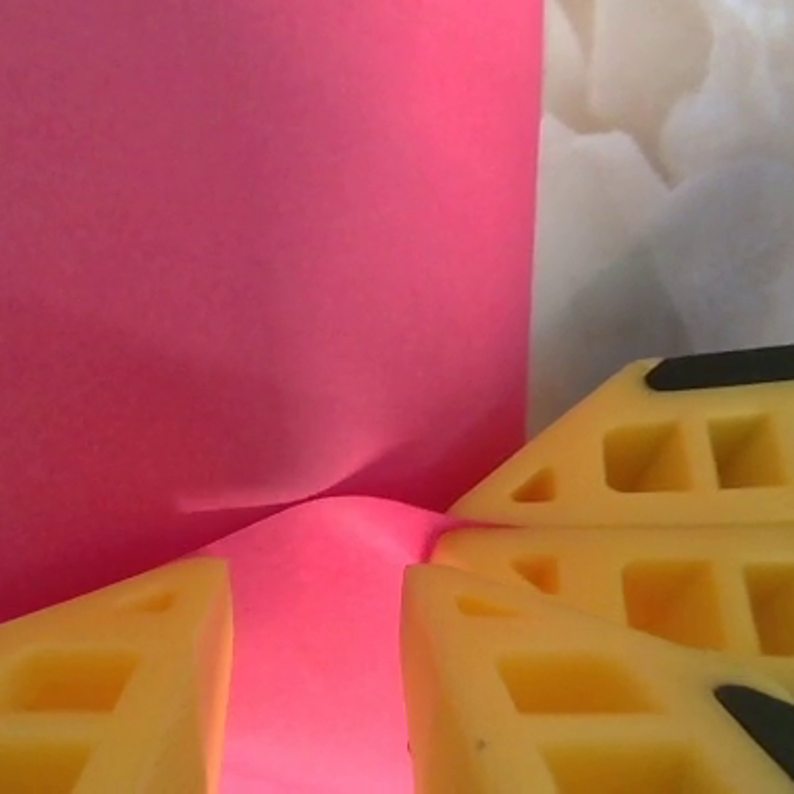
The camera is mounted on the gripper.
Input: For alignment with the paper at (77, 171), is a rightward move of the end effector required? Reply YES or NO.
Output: NO
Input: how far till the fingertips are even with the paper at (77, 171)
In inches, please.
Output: 0.3
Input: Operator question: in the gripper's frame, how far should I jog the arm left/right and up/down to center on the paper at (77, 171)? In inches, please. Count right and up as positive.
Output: -0.9, 1.9
